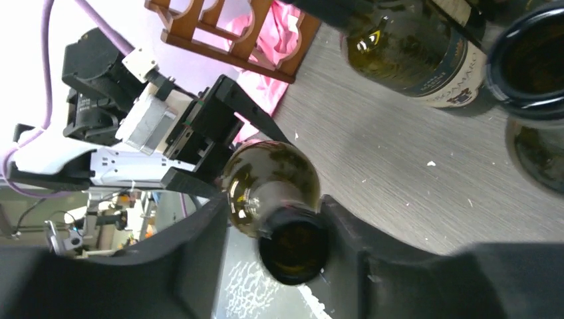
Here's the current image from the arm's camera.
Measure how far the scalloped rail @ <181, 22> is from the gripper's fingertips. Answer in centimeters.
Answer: Around 41.4 centimeters.
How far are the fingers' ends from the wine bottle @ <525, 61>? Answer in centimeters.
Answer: Around 11.0 centimeters.
